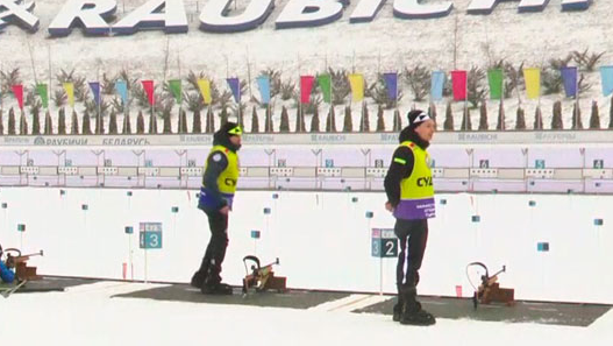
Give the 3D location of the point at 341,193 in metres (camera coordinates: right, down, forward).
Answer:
(0.87, 0.54, 30.98)

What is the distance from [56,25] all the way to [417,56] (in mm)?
18950

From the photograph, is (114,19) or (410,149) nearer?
(410,149)

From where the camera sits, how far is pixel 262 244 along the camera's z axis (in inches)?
708

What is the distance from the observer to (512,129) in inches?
1591

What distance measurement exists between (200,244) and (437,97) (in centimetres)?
2825

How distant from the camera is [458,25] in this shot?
5431 centimetres

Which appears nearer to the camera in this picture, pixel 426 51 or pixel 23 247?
pixel 23 247

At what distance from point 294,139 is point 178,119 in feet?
33.0

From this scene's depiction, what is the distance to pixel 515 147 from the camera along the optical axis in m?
35.1

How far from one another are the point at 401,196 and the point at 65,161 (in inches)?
1130

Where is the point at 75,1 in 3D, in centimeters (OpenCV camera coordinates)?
(-1204, -893, 6182)

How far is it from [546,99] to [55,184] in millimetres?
20538

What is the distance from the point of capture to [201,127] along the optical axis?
49.1 m

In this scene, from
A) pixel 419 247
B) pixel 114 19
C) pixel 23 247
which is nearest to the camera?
pixel 419 247

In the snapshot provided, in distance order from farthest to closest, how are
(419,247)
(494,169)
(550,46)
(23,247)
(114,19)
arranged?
(114,19), (550,46), (494,169), (23,247), (419,247)

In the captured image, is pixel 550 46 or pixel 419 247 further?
pixel 550 46

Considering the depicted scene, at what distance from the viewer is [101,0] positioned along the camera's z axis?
61483 mm

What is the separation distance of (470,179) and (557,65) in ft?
56.4

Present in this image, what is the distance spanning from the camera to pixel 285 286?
12.4m

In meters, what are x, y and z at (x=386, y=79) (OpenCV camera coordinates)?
(2.84, -3.33, 43.66)

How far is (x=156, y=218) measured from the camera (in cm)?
2212

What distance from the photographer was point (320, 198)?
1128 inches
